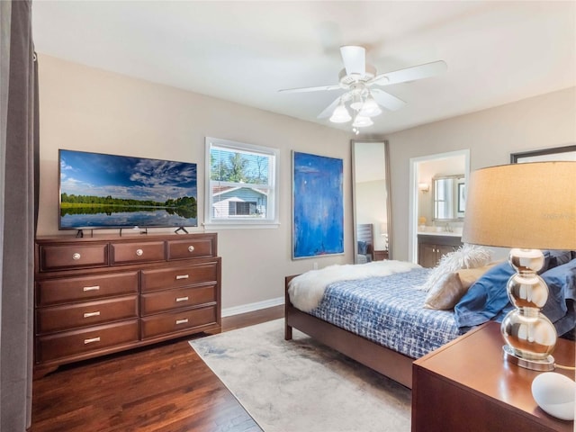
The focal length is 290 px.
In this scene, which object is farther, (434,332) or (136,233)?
(136,233)

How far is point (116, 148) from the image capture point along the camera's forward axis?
3.07 m

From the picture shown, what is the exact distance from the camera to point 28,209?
1.10m

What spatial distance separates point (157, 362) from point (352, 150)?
417cm

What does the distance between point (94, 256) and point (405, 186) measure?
4.40 meters

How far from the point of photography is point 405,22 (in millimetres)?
2215

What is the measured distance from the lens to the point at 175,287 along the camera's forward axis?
2848 mm

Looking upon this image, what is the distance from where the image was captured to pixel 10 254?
3.29 feet

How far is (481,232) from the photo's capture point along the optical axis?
1.12m

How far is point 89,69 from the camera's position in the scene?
2.93 m

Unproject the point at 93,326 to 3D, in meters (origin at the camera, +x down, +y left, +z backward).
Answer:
(0.92, 1.63, -2.45)

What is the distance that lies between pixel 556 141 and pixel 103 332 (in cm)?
507

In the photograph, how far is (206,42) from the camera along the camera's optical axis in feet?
8.14

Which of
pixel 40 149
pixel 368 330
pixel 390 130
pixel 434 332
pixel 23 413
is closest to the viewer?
pixel 23 413

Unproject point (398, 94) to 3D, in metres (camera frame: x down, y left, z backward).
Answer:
(-1.46, -1.33, -3.54)

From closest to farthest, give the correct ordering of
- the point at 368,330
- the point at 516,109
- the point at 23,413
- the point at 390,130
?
1. the point at 23,413
2. the point at 368,330
3. the point at 516,109
4. the point at 390,130

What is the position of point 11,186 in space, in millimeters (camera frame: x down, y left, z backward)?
(-101, 957, -1013)

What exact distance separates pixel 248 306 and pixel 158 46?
121 inches

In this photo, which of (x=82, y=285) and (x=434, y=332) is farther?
(x=82, y=285)

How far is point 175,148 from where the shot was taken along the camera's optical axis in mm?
3420

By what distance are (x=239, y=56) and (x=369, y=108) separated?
1.27 metres

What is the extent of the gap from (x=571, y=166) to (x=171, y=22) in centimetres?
257
